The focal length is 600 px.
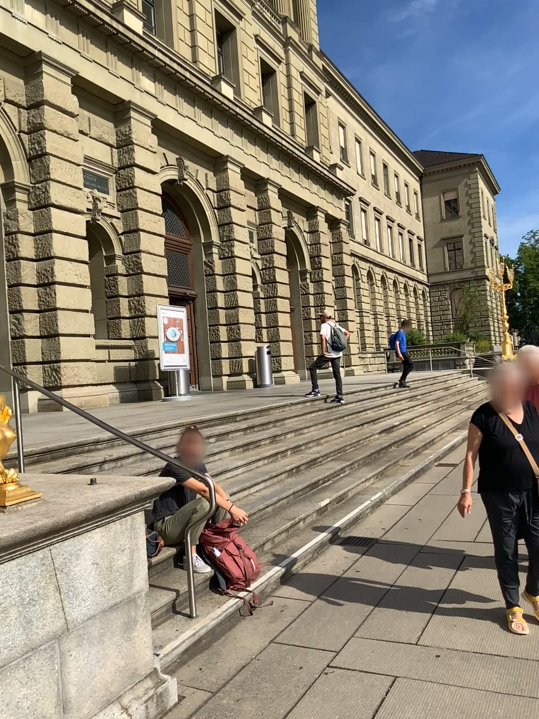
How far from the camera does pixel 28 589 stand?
2.41m

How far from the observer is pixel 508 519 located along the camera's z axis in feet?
11.8

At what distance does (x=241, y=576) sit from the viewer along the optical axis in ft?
14.2

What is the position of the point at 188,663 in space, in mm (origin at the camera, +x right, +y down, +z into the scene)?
(-454, 1761, 3387)

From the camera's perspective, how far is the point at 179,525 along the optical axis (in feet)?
14.1

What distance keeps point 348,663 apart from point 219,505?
59.2 inches

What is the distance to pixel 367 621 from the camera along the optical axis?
3799 mm

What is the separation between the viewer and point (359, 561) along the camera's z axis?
4730mm

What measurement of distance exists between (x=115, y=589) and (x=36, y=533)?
658mm

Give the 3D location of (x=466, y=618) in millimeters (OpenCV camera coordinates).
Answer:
(1237, 1665, 3742)

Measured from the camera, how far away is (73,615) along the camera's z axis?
261 cm

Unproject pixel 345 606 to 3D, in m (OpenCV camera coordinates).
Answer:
(0.52, 1.72, 4.04)

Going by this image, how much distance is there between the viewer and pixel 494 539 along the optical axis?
368 cm

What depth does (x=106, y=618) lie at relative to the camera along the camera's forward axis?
279cm
